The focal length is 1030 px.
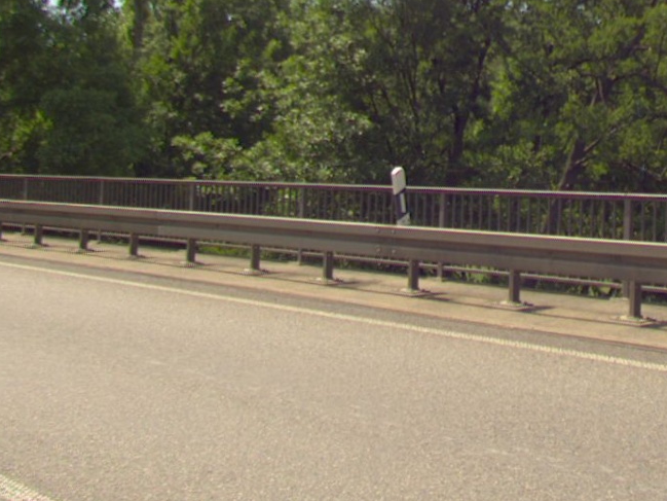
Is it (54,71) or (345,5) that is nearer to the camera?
(345,5)

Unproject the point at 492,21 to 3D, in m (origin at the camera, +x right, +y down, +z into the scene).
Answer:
(4.31, -6.02, 27.08)

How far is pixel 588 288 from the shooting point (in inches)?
381

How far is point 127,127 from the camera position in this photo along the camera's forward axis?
63469 millimetres

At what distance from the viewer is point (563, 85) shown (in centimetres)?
2864

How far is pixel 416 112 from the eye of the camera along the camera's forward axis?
29697 millimetres

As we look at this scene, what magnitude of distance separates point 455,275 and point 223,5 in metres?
60.8

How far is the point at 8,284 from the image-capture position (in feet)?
41.4

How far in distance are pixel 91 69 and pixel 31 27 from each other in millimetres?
6842

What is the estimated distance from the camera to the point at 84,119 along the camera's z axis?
5881cm

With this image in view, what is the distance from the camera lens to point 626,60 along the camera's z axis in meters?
28.2

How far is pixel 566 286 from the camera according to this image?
993 cm

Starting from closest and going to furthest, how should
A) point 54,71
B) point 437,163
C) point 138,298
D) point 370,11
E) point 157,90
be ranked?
point 138,298 < point 370,11 < point 437,163 < point 54,71 < point 157,90

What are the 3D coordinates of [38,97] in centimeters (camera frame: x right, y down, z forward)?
(-1547, -813, 5774)

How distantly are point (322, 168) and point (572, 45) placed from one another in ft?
28.7

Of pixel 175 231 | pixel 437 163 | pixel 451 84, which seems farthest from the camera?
pixel 437 163

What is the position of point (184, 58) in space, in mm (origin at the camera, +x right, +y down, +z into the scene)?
(-9895, -12803, 71326)

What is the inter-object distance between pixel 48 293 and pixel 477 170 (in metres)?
29.1

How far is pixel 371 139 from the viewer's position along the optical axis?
28.3 metres

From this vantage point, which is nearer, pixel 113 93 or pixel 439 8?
pixel 439 8

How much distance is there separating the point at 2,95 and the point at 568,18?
36179mm

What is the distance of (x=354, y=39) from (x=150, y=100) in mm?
44767

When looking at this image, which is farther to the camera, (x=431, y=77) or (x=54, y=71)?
(x=54, y=71)
